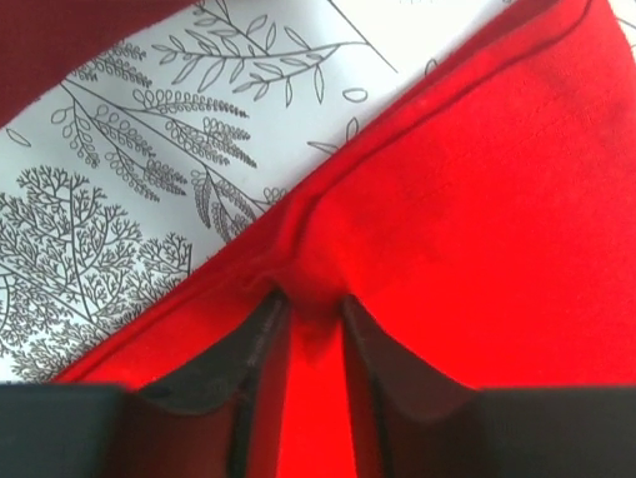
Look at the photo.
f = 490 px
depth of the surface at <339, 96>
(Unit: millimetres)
128
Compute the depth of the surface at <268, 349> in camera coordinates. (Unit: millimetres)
98
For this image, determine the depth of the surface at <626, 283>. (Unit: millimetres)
155
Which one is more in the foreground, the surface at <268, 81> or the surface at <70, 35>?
surface at <70, 35>
